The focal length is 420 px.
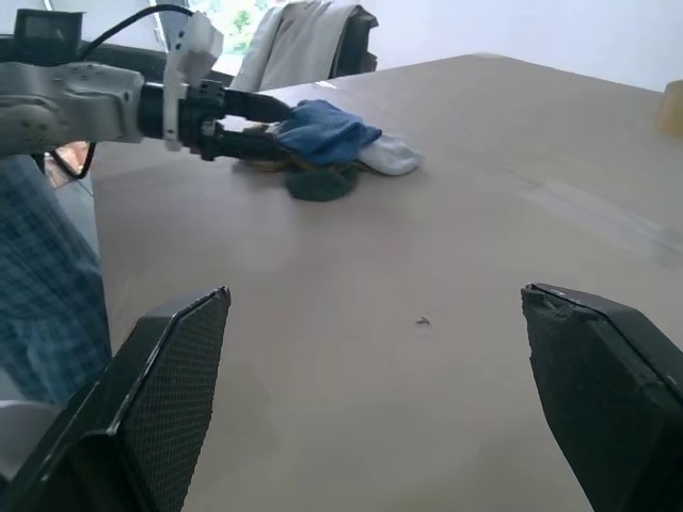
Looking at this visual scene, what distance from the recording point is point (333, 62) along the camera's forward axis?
1.038 m

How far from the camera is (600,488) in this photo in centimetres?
6.9

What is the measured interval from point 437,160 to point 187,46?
0.270 m

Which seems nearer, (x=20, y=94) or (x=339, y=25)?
(x=20, y=94)

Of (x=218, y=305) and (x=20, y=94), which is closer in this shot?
(x=218, y=305)

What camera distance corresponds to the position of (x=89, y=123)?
1.123 ft

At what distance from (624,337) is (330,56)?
1.088 meters

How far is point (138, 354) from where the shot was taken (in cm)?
6.7

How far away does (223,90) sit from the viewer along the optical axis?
1.285 feet

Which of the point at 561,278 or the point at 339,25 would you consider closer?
the point at 561,278

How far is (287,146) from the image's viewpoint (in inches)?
16.10

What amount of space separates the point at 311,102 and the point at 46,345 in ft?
1.828

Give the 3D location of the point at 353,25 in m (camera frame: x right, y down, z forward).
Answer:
(0.041, -0.541, 0.977)

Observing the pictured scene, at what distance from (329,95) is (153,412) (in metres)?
0.687

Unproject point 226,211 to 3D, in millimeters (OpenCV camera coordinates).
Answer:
(-101, -41, 388)

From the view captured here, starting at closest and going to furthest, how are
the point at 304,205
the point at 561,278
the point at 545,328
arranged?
1. the point at 545,328
2. the point at 561,278
3. the point at 304,205

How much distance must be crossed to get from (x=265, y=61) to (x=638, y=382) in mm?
1261

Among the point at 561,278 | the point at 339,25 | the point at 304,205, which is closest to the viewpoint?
the point at 561,278

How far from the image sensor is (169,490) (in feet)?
0.216

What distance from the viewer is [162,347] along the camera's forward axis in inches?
2.67

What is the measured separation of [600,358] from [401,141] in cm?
42.0

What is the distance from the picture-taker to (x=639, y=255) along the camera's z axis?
0.309 meters

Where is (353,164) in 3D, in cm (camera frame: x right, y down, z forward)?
(1.8, -9.2, 42.5)
